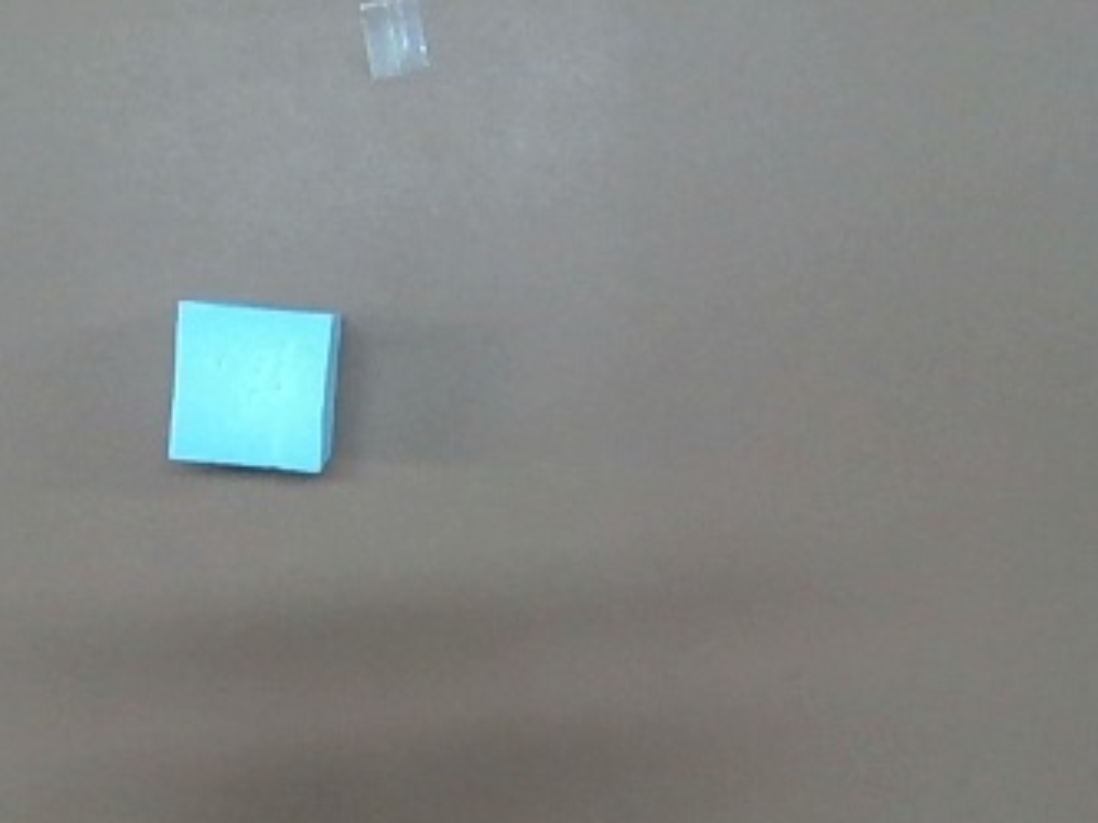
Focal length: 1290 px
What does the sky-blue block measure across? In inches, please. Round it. About 2 inches, judging by the image.
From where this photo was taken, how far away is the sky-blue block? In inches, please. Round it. It's 19 inches away.
